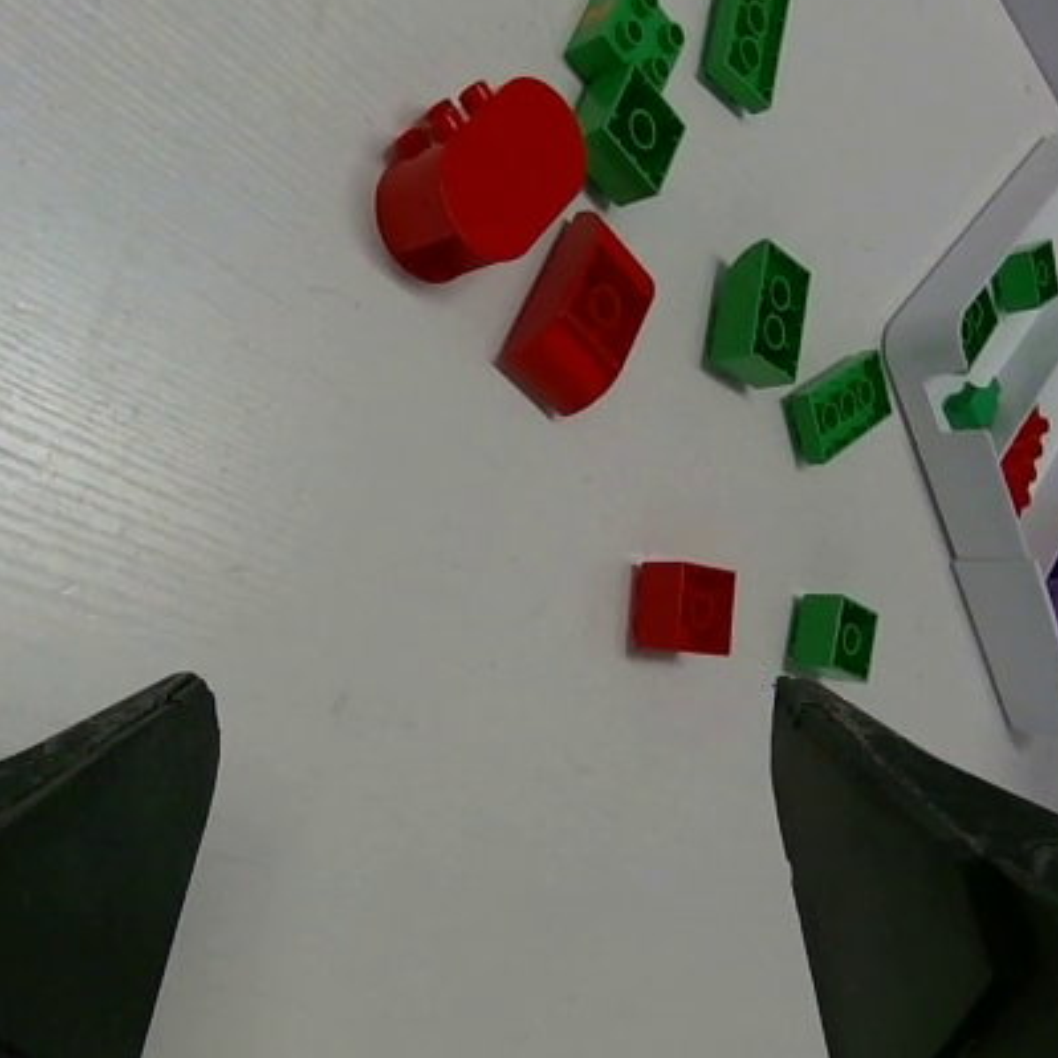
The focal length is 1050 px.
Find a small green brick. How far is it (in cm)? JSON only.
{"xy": [627, 30], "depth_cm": 34.4}
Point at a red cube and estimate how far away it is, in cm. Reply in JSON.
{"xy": [685, 600], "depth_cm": 37.0}
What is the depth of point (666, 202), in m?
0.39
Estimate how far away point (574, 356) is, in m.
0.33
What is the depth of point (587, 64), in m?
0.35
